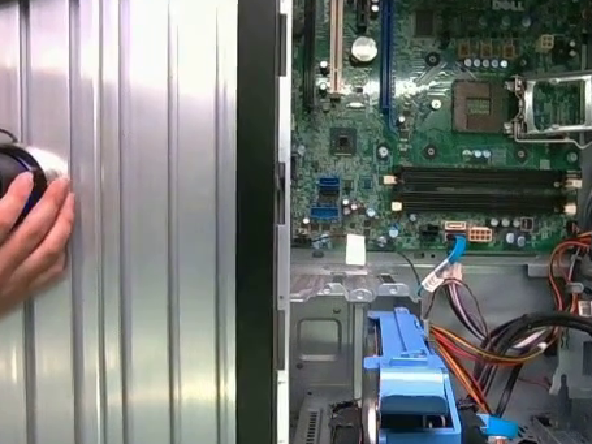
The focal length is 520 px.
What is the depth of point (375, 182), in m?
0.419
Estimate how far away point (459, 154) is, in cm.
42.3
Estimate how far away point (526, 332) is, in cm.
40.0
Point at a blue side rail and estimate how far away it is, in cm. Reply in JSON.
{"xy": [411, 443], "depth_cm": 12.8}
